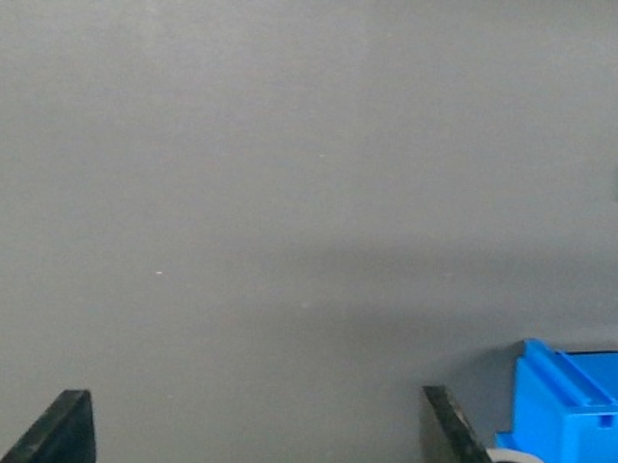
The 3D distance between the point at x=488, y=382 and the point at x=80, y=35 comes to 56.5 cm.
Measured point to point, the point at x=174, y=32 and the point at x=314, y=143 are 17.7 cm apart.
Seen from the camera, of the point at x=174, y=32 and the point at x=488, y=382 the further one is the point at x=488, y=382.
distance from the point at x=416, y=223 to the point at x=68, y=168 is roughly 36.2 cm
